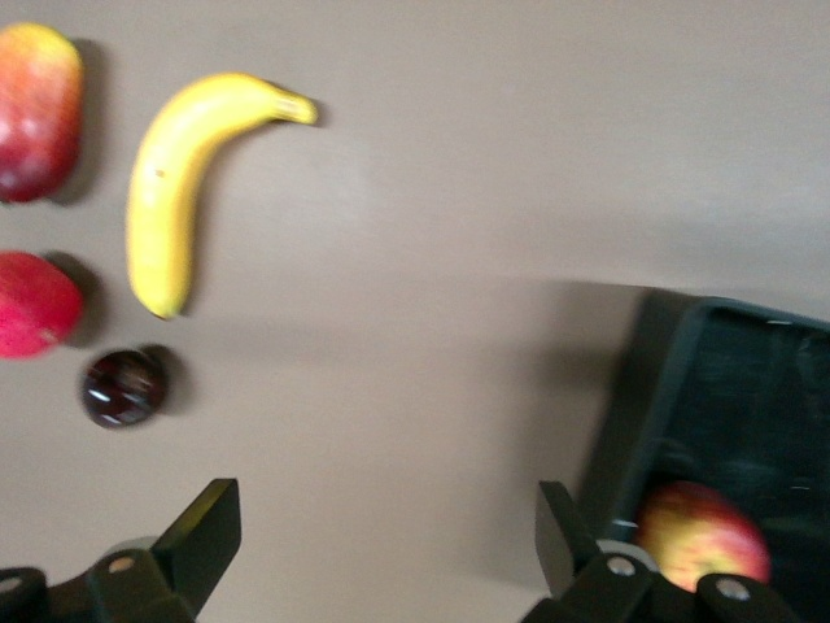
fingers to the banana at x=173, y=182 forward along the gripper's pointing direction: 0.183 m
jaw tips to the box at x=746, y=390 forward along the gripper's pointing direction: 0.188 m
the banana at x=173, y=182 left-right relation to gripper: Left
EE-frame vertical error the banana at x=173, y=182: 0.137 m up
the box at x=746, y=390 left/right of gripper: Right
